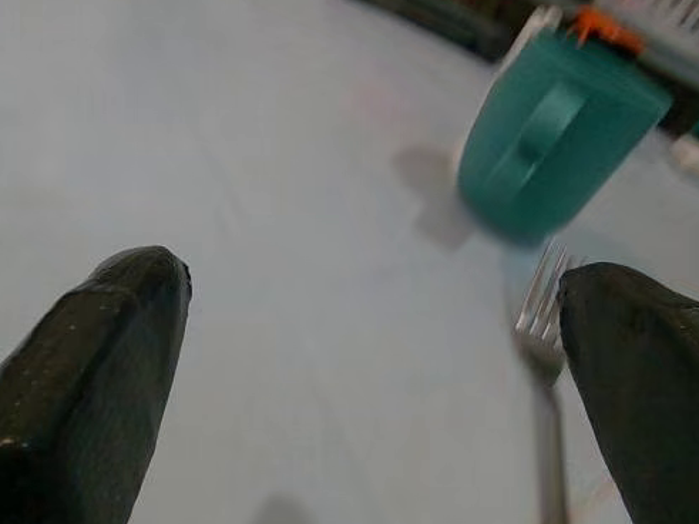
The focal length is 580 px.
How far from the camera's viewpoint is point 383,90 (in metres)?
0.374

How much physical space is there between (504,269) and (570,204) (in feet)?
0.181

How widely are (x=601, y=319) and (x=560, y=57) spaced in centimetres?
19.9

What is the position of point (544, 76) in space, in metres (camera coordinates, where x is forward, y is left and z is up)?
(0.256, -0.087, 0.083)

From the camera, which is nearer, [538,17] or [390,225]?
[390,225]

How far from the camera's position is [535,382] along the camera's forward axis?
215mm

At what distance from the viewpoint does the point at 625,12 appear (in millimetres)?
684

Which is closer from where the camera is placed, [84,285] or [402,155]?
[84,285]

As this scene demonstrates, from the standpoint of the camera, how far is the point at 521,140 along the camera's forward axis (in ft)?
0.851

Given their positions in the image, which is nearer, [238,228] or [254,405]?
[254,405]

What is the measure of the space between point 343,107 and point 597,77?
0.137 meters

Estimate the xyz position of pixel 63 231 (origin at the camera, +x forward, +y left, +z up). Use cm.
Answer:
(17.6, 8.9, 1.0)

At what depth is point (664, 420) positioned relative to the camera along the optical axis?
0.073 metres

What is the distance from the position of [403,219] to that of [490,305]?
0.055m

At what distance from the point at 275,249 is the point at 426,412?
0.078m

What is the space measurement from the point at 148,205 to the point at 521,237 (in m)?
0.183

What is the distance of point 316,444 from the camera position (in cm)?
15.8

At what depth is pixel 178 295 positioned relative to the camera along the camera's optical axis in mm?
93

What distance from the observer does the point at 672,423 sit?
7.2cm

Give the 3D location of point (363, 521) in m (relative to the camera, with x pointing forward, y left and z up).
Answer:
(0.148, -0.004, -0.066)

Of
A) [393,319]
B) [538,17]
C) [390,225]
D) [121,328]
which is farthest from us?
[538,17]

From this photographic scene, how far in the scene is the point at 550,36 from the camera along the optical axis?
27.0cm

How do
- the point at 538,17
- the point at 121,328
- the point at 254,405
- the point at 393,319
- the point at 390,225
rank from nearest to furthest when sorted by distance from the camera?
the point at 121,328, the point at 254,405, the point at 393,319, the point at 390,225, the point at 538,17
